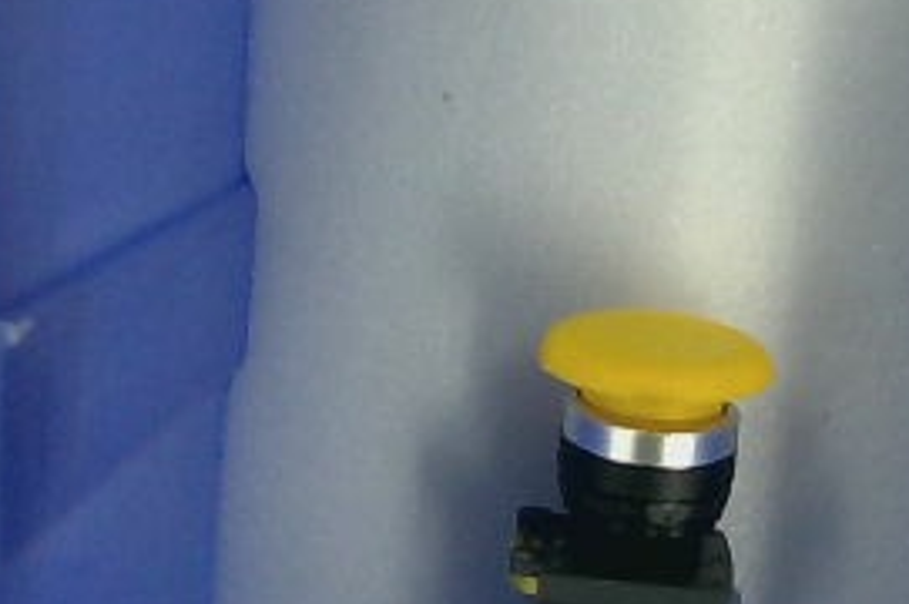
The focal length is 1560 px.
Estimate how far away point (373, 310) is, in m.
0.275
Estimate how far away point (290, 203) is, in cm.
27.3
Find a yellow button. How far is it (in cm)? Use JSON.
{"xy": [645, 367], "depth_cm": 25.2}
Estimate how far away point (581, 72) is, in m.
0.270
